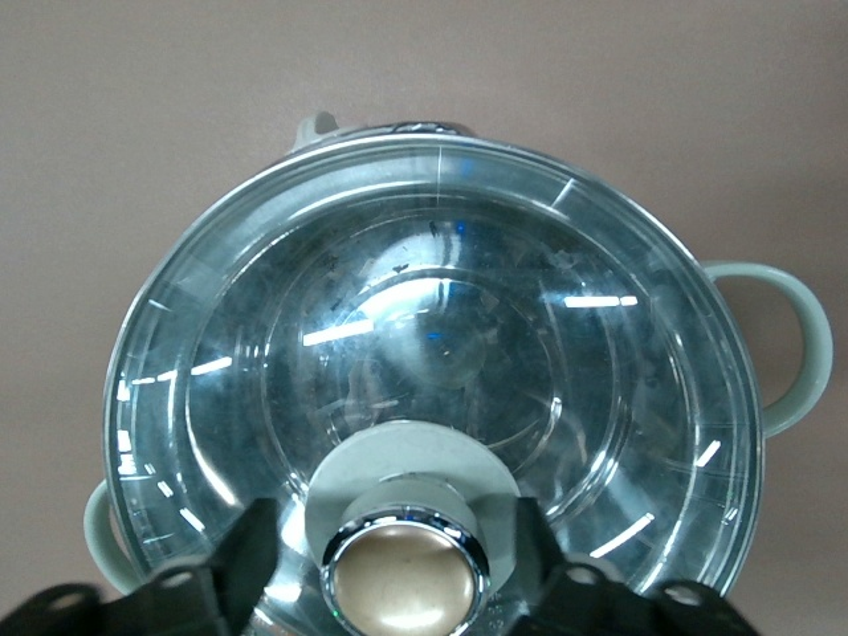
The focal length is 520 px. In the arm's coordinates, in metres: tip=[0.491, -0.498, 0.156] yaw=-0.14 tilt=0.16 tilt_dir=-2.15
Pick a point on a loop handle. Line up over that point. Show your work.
Loop handle: at (816, 347)
Where the gripper would land: (395, 517)
Offset right in the image ~ 0.174 m
Offset up in the image ~ 0.036 m
Image right, in the arm's axes = (cos(yaw), sin(yaw)) = (cos(-0.14), sin(-0.14)) = (0.990, -0.140)
Image up, in the arm's axes = (-sin(yaw), cos(yaw)) = (0.140, 0.990)
Move = offset right * image right + offset up * image up = 0.174 * (0.990, -0.140) + 0.036 * (0.140, 0.990) = (0.177, 0.011) m
Target = tip + move = (0.491, -0.498) + (0.177, 0.011) = (0.668, -0.487) m
Distance to move = sqrt(0.177**2 + 0.011**2) = 0.177 m
Already lined up (within 0.02 m)? 0.177 >= 0.02, so no
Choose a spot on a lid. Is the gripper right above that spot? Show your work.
Lid: at (437, 305)
Where the gripper would land: (395, 517)
Offset right in the image ~ 0.011 m
Offset up in the image ~ 0.059 m
Image right, in the arm's axes = (cos(yaw), sin(yaw)) = (cos(-0.14), sin(-0.14)) = (0.990, -0.140)
Image up, in the arm's axes = (-sin(yaw), cos(yaw)) = (0.140, 0.990)
Move = offset right * image right + offset up * image up = 0.011 * (0.990, -0.140) + 0.059 * (0.140, 0.990) = (0.019, 0.057) m
Target = tip + move = (0.491, -0.498) + (0.019, 0.057) = (0.510, -0.441) m
Distance to move = sqrt(0.019**2 + 0.057**2) = 0.060 m
Lined up (within 0.02 m)? 0.060 >= 0.02, so no
